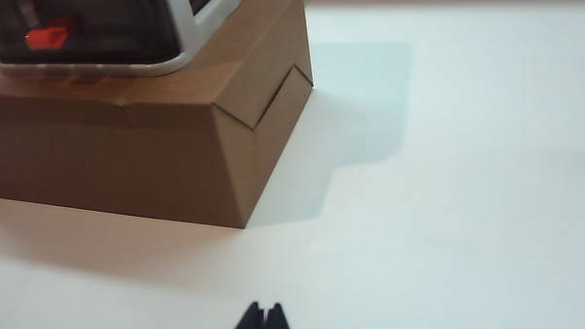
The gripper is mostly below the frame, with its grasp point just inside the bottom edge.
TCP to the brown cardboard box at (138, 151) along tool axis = 157 millimetres
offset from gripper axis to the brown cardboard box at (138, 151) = left 94 millimetres, then down 56 millimetres
